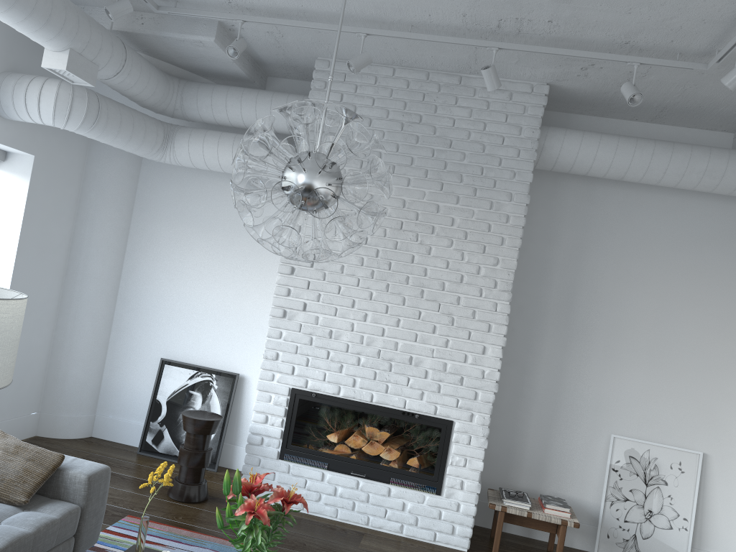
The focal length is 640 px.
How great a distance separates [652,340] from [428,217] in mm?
1930

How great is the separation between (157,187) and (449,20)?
2943mm

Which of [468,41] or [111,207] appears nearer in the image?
[468,41]

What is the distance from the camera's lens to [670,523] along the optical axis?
15.0 ft

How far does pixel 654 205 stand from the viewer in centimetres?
476

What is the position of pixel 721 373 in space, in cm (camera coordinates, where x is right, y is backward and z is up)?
(257, -463, -71)

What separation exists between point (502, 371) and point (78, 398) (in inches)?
135

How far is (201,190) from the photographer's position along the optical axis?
5.34 metres

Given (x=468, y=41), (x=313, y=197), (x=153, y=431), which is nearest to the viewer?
(x=313, y=197)

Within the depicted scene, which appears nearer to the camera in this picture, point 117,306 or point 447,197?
point 447,197

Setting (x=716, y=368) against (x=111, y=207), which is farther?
(x=111, y=207)

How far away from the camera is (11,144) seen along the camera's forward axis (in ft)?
14.3

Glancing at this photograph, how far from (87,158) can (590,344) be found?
4.24 metres

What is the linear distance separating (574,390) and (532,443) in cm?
51

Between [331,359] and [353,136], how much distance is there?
106 inches

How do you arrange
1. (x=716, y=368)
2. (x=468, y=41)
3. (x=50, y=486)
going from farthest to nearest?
(x=716, y=368)
(x=468, y=41)
(x=50, y=486)

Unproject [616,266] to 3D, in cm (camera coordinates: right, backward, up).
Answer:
(186, -478, 7)

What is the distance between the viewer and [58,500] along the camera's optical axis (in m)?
2.98

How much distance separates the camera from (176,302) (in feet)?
17.5

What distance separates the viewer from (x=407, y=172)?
176 inches

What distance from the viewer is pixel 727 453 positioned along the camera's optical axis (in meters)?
4.60

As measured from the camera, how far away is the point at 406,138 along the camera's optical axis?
4.48 metres

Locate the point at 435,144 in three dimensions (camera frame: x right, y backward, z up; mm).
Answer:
(469, -4445, 915)
